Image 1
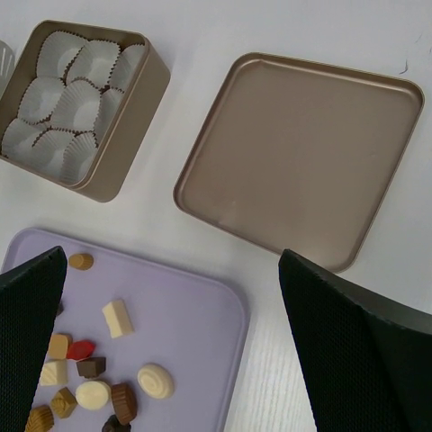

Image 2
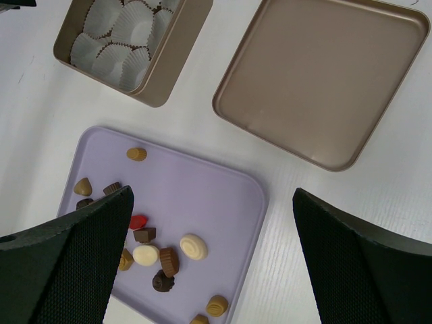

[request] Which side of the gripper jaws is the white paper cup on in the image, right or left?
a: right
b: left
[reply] b
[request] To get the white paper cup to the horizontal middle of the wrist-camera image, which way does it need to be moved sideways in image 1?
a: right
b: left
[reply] a
